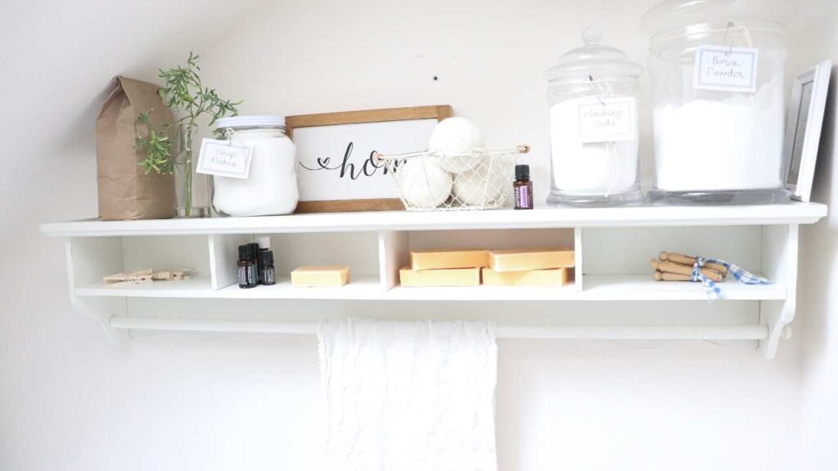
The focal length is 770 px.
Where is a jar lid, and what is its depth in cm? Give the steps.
Location: (592, 62)
Edge pixels: (547, 70), (642, 67)
Apparent size = sqrt((642 - 547)^2 + (70 - 67)^2) = 95 px
True size: about 13.7 cm
Depth = focal length * true size / apparent size = 770 * 13.7 / 95 = 111.0 cm
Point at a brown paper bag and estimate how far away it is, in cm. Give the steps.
Location: (127, 159)
Edge pixels: (127, 78), (133, 217)
Apparent size = sqrt((133 - 127)^2 + (217 - 78)^2) = 139 px
True size: about 22.7 cm
Depth = focal length * true size / apparent size = 770 * 22.7 / 139 = 125.7 cm
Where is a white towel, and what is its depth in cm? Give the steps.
Location: (410, 395)
Edge pixels: (322, 384), (493, 405)
Apparent size = sqrt((493 - 322)^2 + (405 - 384)^2) = 172 px
True size: about 27.7 cm
Depth = focal length * true size / apparent size = 770 * 27.7 / 172 = 124.0 cm
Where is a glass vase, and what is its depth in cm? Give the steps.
Location: (188, 177)
Edge pixels: (184, 123), (194, 217)
Apparent size = sqrt((194 - 184)^2 + (217 - 123)^2) = 95 px
True size: about 16.5 cm
Depth = focal length * true size / apparent size = 770 * 16.5 / 95 = 133.7 cm
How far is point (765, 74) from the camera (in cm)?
103.8
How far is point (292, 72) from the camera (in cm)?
132.7
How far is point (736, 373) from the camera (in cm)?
121.3
